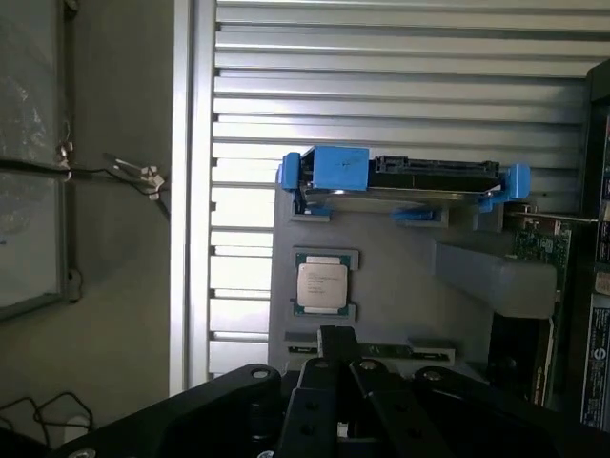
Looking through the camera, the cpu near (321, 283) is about 12.6 inches away.
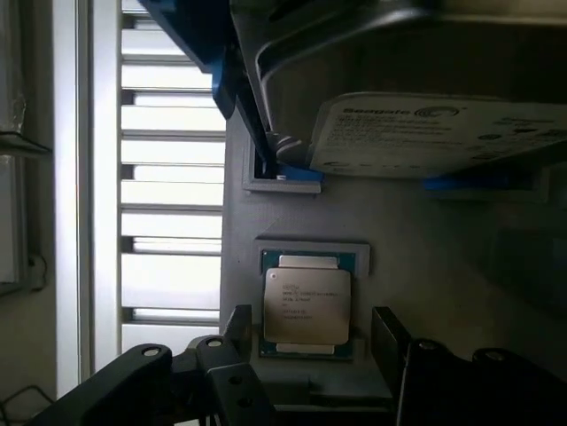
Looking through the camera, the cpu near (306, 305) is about 6.7 inches away.
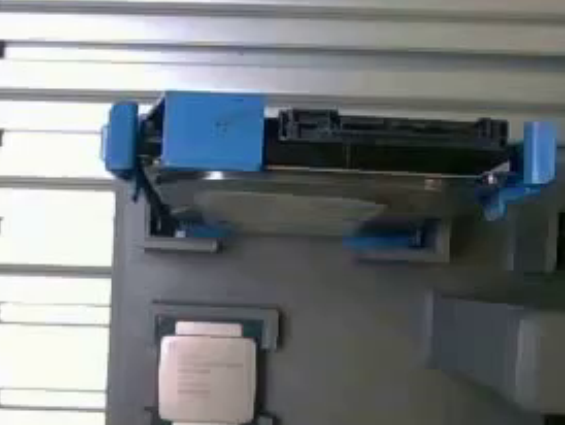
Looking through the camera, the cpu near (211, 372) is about 13.6 inches away.
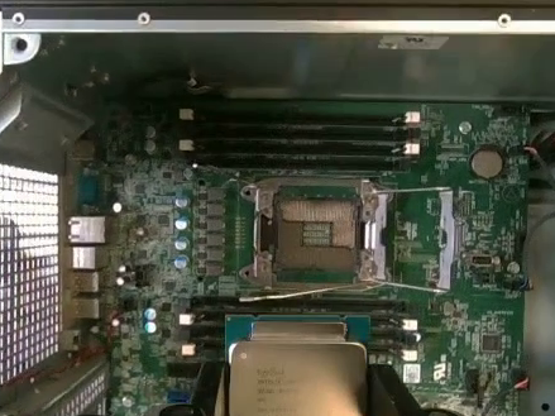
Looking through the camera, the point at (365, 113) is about 13.6 inches away.
